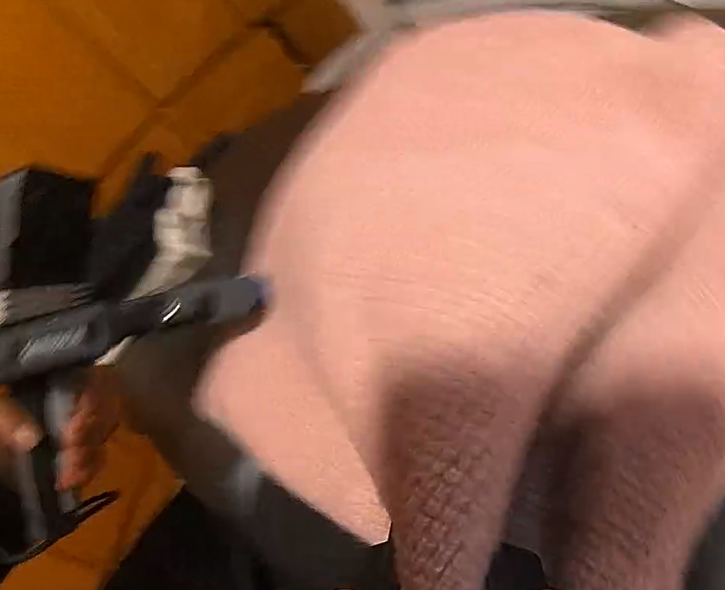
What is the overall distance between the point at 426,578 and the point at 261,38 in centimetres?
151.3

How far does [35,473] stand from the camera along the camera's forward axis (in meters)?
0.206

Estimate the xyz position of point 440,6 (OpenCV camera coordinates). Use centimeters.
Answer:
(13.2, -61.8, 86.6)

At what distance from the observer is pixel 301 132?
1.999ft

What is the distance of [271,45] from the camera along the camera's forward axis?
131.1cm

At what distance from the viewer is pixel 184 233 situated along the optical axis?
1.738 ft

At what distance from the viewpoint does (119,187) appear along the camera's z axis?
108.9 cm

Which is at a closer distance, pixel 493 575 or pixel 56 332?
pixel 493 575

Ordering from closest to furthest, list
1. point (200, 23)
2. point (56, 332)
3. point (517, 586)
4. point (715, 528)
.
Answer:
point (517, 586)
point (715, 528)
point (56, 332)
point (200, 23)

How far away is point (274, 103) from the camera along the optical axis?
1337mm

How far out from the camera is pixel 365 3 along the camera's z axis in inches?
56.95

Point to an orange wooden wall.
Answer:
[15,33]

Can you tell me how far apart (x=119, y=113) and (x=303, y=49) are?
0.611 metres

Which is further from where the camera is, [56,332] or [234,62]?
[234,62]

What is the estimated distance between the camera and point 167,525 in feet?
1.278

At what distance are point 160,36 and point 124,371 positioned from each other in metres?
1.023

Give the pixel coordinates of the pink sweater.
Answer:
(517, 212)

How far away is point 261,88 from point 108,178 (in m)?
0.509

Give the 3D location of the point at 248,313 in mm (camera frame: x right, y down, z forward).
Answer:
(-54, 7, 223)
